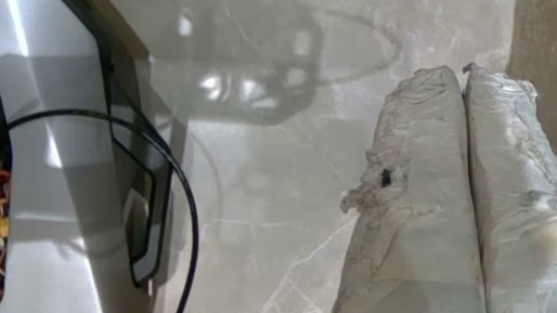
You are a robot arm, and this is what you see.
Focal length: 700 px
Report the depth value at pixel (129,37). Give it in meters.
About 0.847m.
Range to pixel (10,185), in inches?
About 27.2in.
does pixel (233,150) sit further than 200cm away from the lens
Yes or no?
No.
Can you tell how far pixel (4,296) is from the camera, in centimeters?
About 70.2cm.
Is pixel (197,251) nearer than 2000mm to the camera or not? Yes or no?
Yes.
